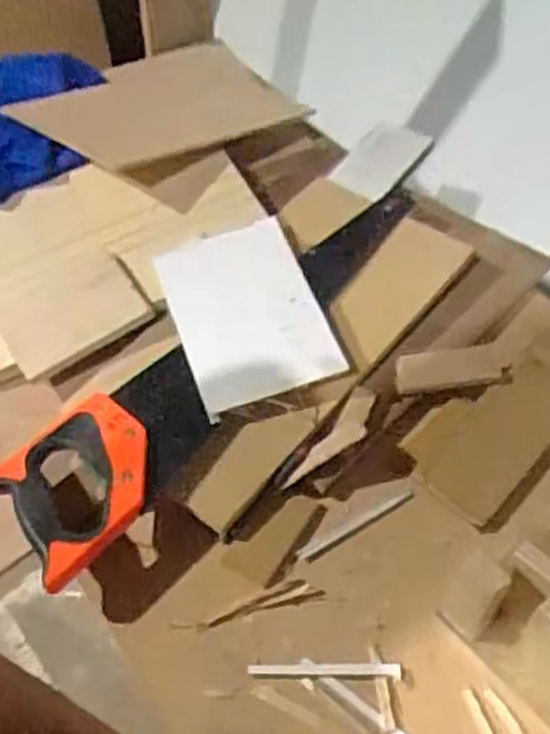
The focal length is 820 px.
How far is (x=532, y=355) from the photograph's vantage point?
26.79 inches

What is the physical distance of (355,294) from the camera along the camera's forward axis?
0.71 m

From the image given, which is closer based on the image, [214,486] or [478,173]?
[214,486]

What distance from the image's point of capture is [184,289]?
70.9 cm

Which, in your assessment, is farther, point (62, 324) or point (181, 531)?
point (62, 324)

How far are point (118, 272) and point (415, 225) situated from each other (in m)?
0.27

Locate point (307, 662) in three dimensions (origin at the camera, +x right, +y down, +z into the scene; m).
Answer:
(0.023, 0.211, 0.572)

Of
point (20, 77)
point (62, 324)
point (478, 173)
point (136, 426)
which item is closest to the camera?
point (136, 426)

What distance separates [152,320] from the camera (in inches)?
27.71

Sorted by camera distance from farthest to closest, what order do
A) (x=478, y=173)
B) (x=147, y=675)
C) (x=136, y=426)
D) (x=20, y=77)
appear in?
(x=478, y=173)
(x=20, y=77)
(x=136, y=426)
(x=147, y=675)

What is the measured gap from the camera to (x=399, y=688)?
1.835ft

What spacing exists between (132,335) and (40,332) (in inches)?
3.42

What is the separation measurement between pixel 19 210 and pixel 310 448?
0.39 metres

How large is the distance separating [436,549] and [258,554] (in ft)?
0.45

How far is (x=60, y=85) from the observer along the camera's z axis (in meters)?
0.81

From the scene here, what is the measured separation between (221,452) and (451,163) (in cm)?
57.6

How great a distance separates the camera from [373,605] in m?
0.60

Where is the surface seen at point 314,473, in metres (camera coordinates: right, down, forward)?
(0.032, 0.085, 0.645)

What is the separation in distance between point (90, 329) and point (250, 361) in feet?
0.47

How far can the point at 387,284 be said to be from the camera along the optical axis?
0.72 metres

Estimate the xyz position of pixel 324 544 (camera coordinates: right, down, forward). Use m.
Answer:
(0.038, 0.138, 0.626)

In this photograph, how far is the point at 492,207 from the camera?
1.12 m

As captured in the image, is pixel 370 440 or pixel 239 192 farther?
pixel 239 192
